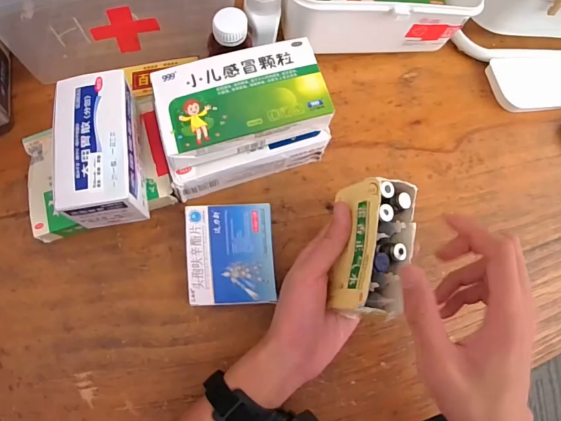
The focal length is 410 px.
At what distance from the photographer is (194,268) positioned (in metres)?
0.35

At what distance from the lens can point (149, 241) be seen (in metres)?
0.37

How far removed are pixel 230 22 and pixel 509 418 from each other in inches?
14.78

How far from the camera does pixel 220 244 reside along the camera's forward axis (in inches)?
14.15

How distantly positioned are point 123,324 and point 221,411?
0.410 feet

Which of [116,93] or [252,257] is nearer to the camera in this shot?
[116,93]

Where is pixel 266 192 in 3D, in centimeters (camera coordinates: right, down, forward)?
(-1.4, -1.8, 39.6)

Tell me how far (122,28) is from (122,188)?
0.536ft

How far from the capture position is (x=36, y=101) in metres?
0.39

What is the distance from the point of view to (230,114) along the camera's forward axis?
0.31m

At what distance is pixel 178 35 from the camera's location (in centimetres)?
41.5

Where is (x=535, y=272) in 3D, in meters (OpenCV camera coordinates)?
(0.291, 0.079, 0.402)

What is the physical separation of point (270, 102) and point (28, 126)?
28.1 cm

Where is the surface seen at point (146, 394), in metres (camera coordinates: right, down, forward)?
(-0.130, 0.174, 0.343)

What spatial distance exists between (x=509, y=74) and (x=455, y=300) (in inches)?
12.50

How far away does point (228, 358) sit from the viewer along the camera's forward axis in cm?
36.1

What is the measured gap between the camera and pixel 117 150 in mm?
279

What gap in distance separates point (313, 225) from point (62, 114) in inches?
9.72

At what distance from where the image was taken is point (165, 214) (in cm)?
38.0
